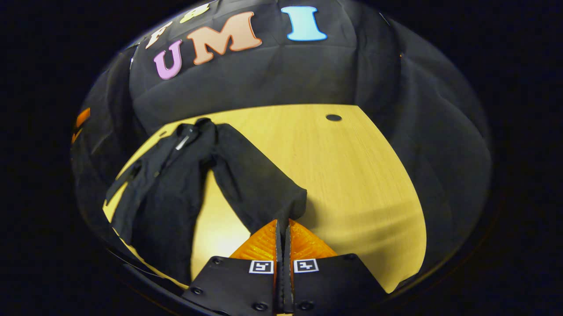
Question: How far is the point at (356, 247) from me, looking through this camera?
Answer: 17.2 centimeters

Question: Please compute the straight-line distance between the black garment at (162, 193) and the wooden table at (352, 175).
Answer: 44.5 centimeters

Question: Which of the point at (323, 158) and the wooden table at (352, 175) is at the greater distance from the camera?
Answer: The point at (323, 158)

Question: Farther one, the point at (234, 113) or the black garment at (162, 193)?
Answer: The point at (234, 113)

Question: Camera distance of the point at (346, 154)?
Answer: 31.9 centimeters

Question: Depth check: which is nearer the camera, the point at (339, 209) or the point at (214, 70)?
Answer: The point at (339, 209)

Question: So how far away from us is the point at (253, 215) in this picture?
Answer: 22.5 centimeters

